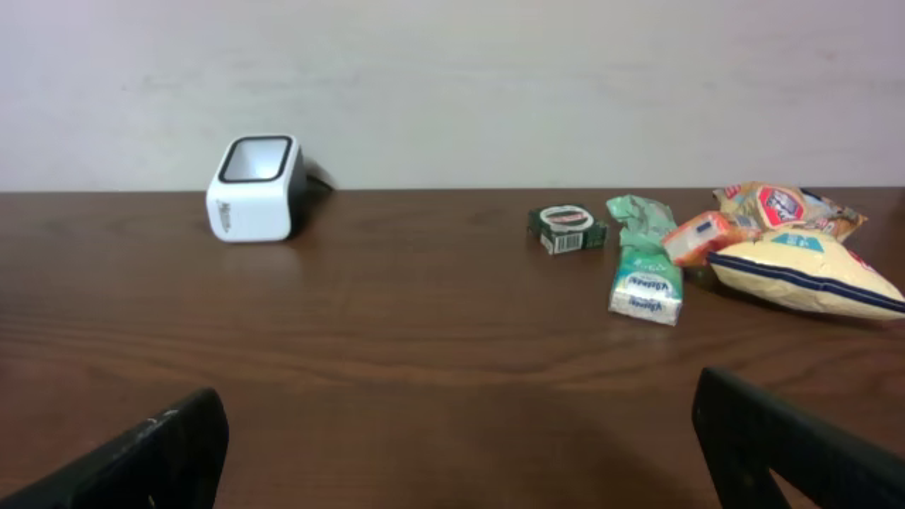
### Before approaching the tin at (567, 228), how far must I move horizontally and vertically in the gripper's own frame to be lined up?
right by 11.7 cm, down by 9.7 cm

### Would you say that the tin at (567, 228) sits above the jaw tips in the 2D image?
yes

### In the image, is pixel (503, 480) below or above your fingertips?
below

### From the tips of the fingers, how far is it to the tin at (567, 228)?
approx 38.8 cm

